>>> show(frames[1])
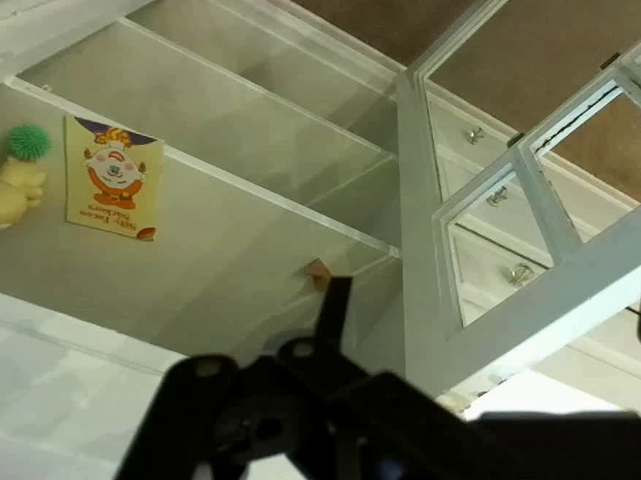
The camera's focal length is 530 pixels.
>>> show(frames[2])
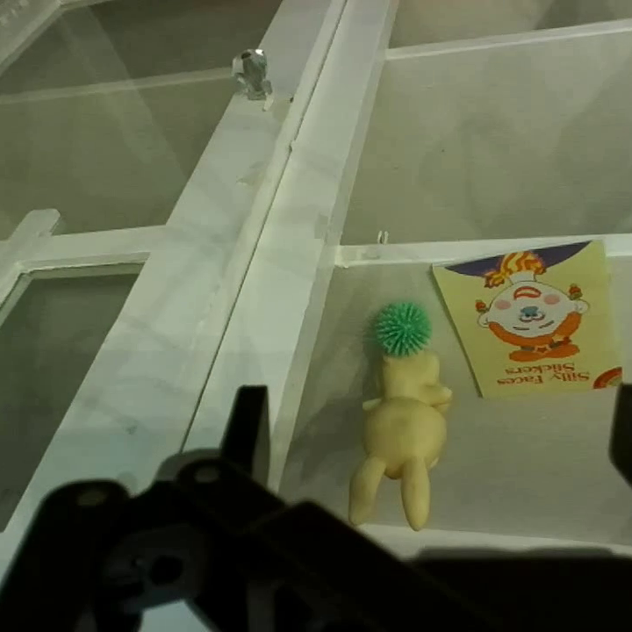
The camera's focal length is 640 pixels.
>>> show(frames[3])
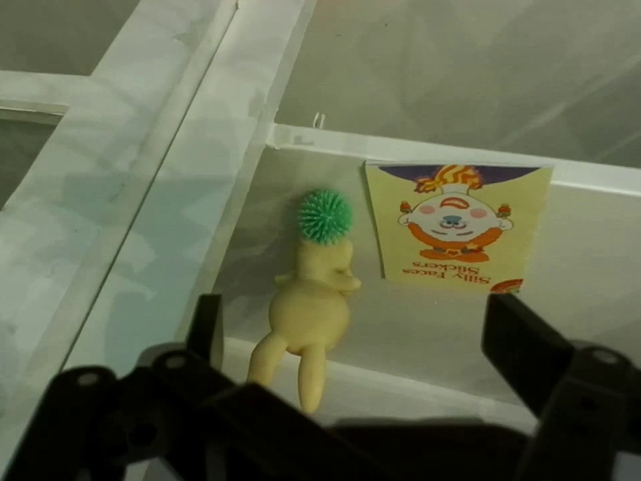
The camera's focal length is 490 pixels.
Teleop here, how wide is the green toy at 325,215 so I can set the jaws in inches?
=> ~1.5 inches
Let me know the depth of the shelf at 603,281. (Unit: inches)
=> ~13.4 inches
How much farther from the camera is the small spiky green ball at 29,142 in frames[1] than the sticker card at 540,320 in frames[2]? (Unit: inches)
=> 5.8 inches
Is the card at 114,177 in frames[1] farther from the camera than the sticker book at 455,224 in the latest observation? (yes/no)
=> yes
